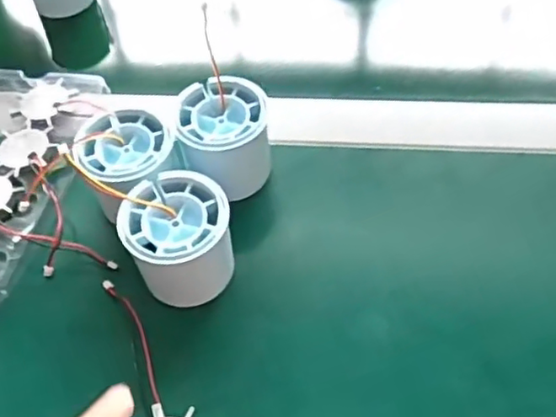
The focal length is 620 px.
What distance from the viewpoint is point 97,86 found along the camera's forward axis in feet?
1.391

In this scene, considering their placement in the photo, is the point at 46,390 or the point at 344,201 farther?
the point at 344,201

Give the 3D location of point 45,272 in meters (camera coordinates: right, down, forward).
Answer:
(-0.133, 0.037, 0.347)

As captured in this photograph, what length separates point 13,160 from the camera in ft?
1.248

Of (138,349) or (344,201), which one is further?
(344,201)

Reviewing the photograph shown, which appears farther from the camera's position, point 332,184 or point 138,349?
point 332,184

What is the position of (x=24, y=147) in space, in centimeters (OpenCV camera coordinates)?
(-16.1, -3.9, 38.5)

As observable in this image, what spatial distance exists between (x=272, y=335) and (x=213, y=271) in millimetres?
49

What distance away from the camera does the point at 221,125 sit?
35.2cm

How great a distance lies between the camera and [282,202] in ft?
1.304

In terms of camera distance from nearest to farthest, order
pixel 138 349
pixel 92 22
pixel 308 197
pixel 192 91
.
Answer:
pixel 138 349
pixel 192 91
pixel 308 197
pixel 92 22

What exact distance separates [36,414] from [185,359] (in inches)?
3.50

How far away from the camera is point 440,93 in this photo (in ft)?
1.396

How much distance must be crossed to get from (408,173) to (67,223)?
21.5 centimetres

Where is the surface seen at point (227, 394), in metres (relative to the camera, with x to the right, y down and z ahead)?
(-0.025, 0.092, 0.305)

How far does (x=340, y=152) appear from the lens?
15.64 inches

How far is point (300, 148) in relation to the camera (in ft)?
1.288

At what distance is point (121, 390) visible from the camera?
26.0 centimetres

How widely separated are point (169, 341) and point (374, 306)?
0.111 m

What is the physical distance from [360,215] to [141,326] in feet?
0.533

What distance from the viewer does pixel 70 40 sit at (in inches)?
20.02

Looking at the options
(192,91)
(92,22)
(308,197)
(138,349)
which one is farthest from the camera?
(92,22)

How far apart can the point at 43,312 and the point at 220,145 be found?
0.138 m
